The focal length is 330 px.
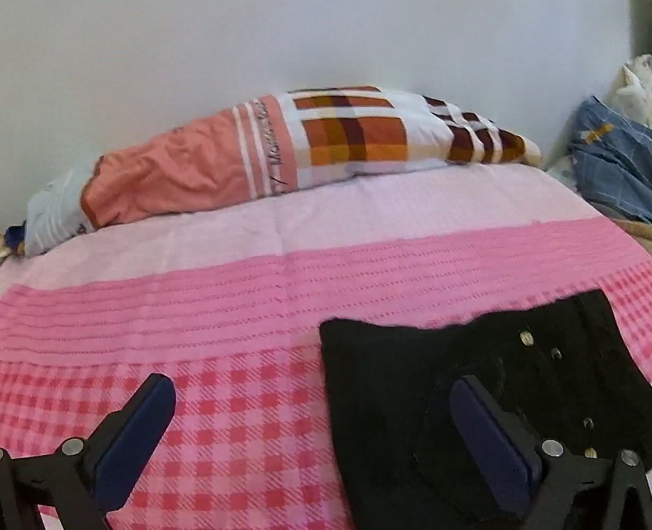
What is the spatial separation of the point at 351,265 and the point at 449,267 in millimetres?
113

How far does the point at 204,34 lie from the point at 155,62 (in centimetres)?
10.1

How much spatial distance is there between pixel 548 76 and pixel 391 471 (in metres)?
0.968

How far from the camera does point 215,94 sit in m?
0.513

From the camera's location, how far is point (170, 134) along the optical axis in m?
0.481

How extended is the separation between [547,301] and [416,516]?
27.3cm

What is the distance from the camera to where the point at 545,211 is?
18.19 inches

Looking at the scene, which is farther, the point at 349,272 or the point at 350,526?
the point at 349,272

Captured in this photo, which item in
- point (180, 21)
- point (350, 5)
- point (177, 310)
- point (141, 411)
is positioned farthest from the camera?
point (350, 5)

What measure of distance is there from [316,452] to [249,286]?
192mm

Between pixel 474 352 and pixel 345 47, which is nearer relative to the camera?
pixel 474 352

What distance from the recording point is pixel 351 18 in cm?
48.2

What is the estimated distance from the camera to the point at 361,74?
556 mm

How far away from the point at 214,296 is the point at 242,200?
0.648 feet

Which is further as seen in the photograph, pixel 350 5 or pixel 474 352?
pixel 350 5

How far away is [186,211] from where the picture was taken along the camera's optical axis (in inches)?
18.32

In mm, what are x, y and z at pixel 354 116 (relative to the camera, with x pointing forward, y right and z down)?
(485, 47, -239)

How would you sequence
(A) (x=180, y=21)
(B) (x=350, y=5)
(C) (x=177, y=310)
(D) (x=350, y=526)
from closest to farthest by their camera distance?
(D) (x=350, y=526) → (C) (x=177, y=310) → (A) (x=180, y=21) → (B) (x=350, y=5)

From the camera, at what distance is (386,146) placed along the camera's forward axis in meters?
0.503

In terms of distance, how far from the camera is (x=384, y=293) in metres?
0.329

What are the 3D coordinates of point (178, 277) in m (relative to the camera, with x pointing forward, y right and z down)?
(0.357, -0.173, 0.014)

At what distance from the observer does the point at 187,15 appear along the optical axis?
0.405m

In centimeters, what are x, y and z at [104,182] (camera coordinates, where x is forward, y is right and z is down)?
(42.2, -35.0, -13.7)
